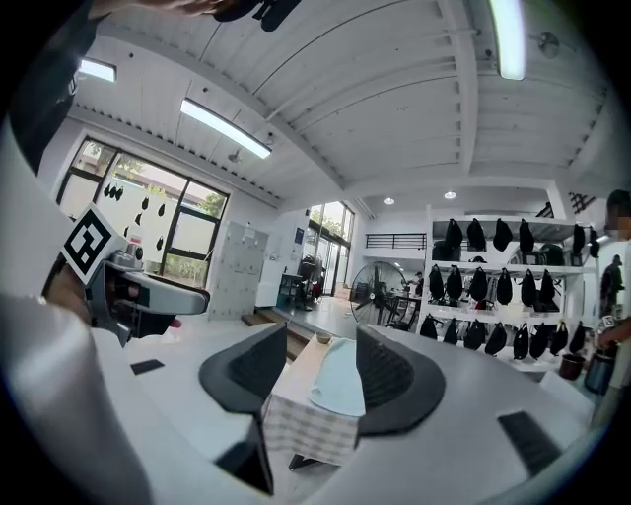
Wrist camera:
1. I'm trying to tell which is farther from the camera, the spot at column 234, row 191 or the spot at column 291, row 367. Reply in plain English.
Farther: the spot at column 234, row 191
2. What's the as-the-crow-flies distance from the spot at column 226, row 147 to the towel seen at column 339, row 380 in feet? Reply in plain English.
My estimate is 10.6 ft.
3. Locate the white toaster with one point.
There isn't a white toaster in this view.
